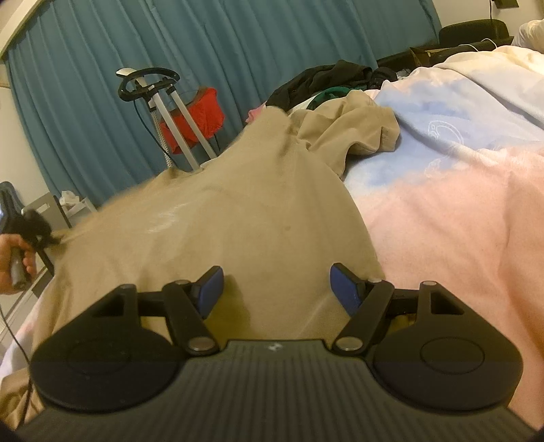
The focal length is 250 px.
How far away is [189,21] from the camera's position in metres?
1.085

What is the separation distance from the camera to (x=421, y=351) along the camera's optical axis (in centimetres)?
5.0

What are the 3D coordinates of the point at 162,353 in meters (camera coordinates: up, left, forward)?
(-0.035, 0.028, 0.051)

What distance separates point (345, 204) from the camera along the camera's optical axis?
6.40 inches

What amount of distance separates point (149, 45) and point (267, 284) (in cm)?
161.6

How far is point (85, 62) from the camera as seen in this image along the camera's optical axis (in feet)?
3.626

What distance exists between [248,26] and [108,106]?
1009 millimetres

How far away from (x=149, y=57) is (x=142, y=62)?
53 millimetres

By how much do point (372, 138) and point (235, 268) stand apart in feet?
0.601

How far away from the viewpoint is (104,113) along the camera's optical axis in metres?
1.290

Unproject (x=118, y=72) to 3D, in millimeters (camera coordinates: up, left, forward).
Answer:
(582, 656, 779)

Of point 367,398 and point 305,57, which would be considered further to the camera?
point 305,57

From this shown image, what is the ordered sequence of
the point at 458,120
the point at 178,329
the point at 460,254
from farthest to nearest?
the point at 458,120 > the point at 460,254 > the point at 178,329

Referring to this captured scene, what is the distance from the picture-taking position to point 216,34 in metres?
1.147

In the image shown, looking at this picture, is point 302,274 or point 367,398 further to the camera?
point 302,274

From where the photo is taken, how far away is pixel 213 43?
1.171 metres

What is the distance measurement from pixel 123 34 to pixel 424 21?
6.433ft

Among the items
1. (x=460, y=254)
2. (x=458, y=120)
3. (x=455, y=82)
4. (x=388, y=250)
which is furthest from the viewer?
(x=455, y=82)

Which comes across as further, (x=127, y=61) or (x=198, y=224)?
(x=127, y=61)

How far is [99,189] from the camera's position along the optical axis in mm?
1506

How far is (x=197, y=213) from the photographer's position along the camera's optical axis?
233 mm

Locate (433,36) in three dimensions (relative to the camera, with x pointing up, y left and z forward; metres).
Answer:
(1.194, -1.068, 1.142)

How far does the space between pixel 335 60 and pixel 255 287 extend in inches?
58.45
